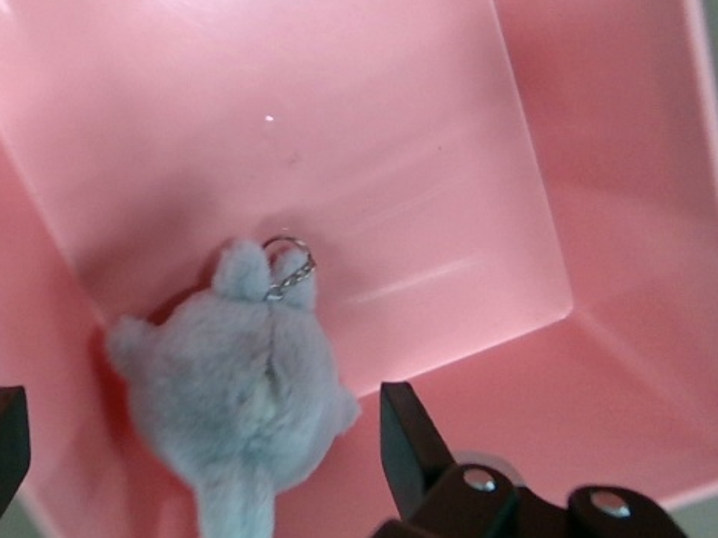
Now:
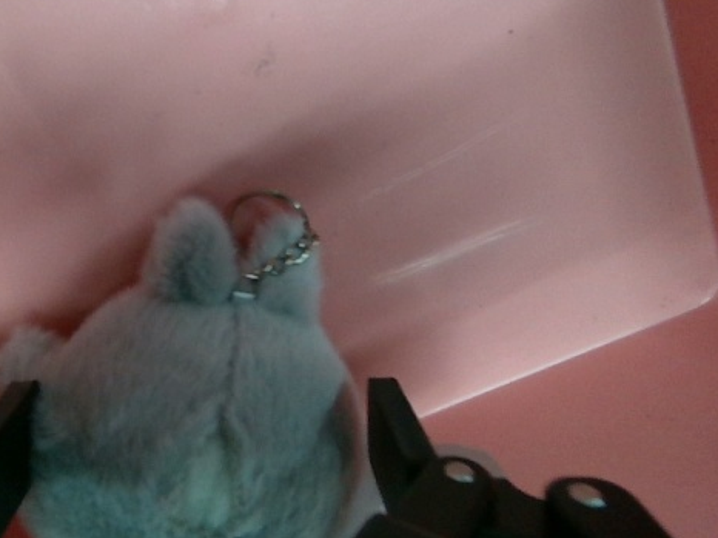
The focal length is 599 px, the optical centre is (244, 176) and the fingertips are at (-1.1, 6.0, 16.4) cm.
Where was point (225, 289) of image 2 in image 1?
[264, 292]
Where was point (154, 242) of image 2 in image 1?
[222, 265]
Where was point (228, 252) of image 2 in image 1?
[266, 271]
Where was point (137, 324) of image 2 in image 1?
[217, 312]
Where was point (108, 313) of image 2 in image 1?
[195, 305]
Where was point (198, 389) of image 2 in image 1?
[256, 348]
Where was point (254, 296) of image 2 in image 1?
[280, 298]
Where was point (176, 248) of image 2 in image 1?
[238, 269]
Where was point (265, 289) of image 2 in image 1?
[286, 293]
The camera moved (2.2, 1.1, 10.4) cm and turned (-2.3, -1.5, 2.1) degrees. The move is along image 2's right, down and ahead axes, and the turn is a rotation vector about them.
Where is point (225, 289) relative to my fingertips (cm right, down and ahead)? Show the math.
Same point in image 1: (264, 292)
Lens distortion: small
With the camera's turn undone = (264, 292) rotated by (2.3, 1.5, -2.1) degrees = (283, 266)
Shift in x = 283 − 225 = 58 px
Pixels from centre = 283 − 244 = 39 px
Depth = (focal length × move right − pixels from centre × move ahead) / shift = (599 × 2.2 − 39 × 10.4) / 58 = (1317.8 − 405.6) / 58 = 912.2 / 58 = 15.7 cm
Right of the camera = (x − centre x) × depth / focal length = (225 − 244) × 15.7 / 599 = -0.5 cm
Down from the camera = (y − centre y) × depth / focal length = (289 − 176) × 15.7 / 599 = 3.0 cm
From the fingertips = (right, down, depth) − fingertips = (-0.5, 3.0, 15.7) − (-1.1, 6.0, 16.4) = (0.6, -3.0, -0.7) cm
Between the fingers? no
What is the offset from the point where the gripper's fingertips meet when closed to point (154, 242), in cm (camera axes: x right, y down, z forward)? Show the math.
Same point in image 1: (222, 265)
Lens distortion: small
With the camera's turn undone = (222, 265) rotated by (2.3, 1.5, -2.1) degrees = (241, 241)
Shift in x = 241 − 154 = 87 px
Pixels from centre = 241 − 244 = -3 px
Depth = (focal length × move right − pixels from centre × move ahead) / shift = (599 × 2.2 − (-3) × 10.4) / 87 = (1317.8 − (-31.2)) / 87 = 1349 / 87 = 15.5 cm
Right of the camera = (x − centre x) × depth / focal length = (154 − 244) × 15.5 / 599 = -2.3 cm
Down from the camera = (y − centre y) × depth / focal length = (242 − 176) × 15.5 / 599 = 1.7 cm
From the fingertips = (right, down, depth) − fingertips = (-2.3, 1.7, 15.5) − (-1.1, 6.0, 16.4) = (-1.2, -4.3, -0.9) cm
Between the fingers? no
